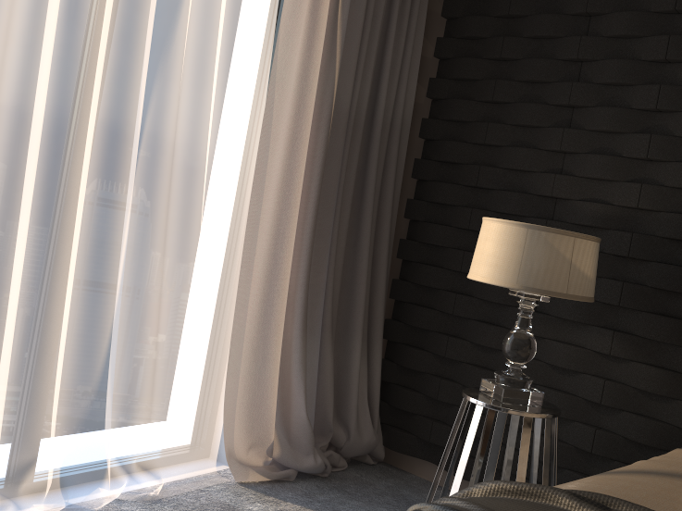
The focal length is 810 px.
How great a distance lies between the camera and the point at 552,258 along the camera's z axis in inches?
105

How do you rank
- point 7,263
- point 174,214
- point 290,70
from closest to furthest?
1. point 7,263
2. point 174,214
3. point 290,70

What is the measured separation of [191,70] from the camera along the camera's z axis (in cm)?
298

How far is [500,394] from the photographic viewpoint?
2.82 meters

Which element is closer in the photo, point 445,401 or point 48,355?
point 48,355

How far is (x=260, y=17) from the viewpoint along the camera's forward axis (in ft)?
10.5

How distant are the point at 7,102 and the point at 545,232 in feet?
5.51

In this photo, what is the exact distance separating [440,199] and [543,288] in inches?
48.3

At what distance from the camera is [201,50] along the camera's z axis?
2.98 metres

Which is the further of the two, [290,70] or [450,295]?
[450,295]

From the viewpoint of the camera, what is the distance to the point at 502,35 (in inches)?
146

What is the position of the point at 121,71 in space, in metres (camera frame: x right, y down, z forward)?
(-0.70, -0.59, 2.73)

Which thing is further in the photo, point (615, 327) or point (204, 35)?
point (615, 327)

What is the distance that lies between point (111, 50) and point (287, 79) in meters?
0.77

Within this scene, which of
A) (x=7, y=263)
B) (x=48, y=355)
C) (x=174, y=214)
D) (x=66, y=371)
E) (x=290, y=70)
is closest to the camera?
(x=7, y=263)

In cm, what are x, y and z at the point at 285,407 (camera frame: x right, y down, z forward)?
(-23, 65, 354)

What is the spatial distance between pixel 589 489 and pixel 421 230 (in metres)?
2.06

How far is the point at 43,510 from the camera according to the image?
8.90ft

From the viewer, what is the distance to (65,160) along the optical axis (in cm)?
259

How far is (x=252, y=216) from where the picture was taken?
3302 mm

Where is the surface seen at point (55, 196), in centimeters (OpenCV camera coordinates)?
(-86, -18, 260)

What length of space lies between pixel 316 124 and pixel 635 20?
138 centimetres

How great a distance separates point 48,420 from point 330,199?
4.81 ft
